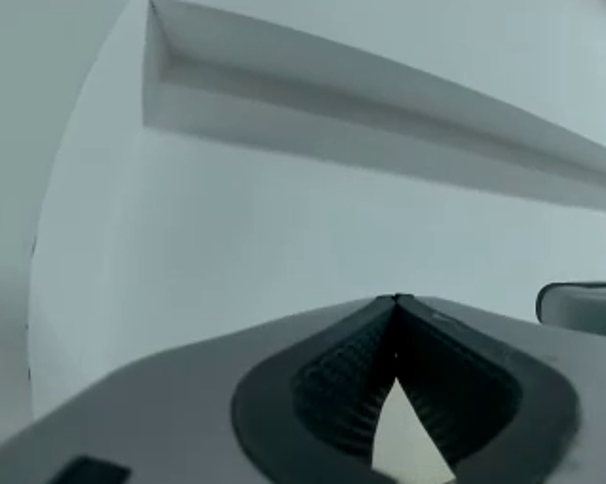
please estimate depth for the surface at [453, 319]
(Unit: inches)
3.8
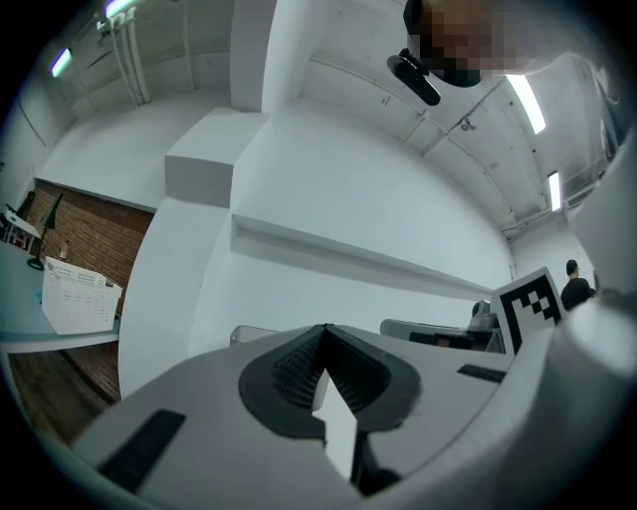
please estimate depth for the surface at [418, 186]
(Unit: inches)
45.8
